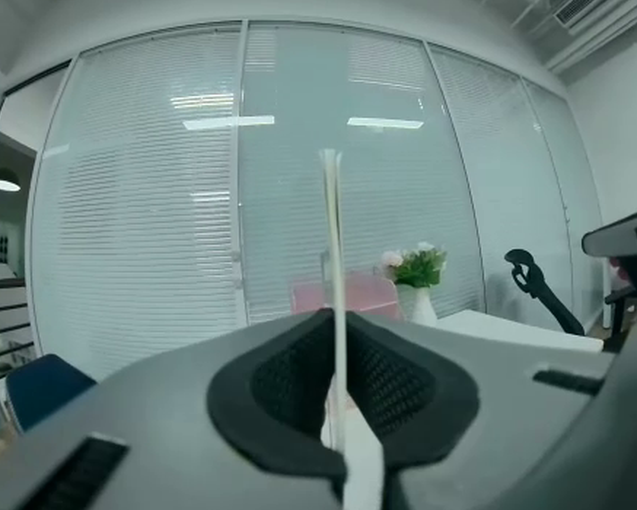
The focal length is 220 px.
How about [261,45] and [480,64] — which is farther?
[480,64]

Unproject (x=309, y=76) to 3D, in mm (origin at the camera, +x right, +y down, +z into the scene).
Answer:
(-55, -806, 797)

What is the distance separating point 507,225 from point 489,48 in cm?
162.5

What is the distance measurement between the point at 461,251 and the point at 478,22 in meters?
2.332

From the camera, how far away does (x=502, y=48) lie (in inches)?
41.96

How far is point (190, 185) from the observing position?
74.0 cm

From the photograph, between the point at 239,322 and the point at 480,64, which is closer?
the point at 239,322

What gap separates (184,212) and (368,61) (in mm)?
1129

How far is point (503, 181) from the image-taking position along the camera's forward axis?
3.206 ft

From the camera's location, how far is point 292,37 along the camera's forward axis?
779mm

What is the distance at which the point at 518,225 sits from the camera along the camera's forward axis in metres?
0.995

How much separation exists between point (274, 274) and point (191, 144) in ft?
1.968

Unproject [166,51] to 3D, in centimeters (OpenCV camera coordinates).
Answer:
(-79.5, -95.2, 68.7)

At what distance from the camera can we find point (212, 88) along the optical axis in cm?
73.6

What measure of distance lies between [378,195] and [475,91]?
3.684ft

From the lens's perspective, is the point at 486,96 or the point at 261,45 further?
the point at 486,96

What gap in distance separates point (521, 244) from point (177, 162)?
1.782m

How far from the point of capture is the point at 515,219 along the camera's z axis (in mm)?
991

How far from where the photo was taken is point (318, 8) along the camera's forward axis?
0.796 meters

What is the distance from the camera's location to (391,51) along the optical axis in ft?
2.833

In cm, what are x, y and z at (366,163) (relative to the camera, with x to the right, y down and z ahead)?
(19.8, -37.4, 83.9)
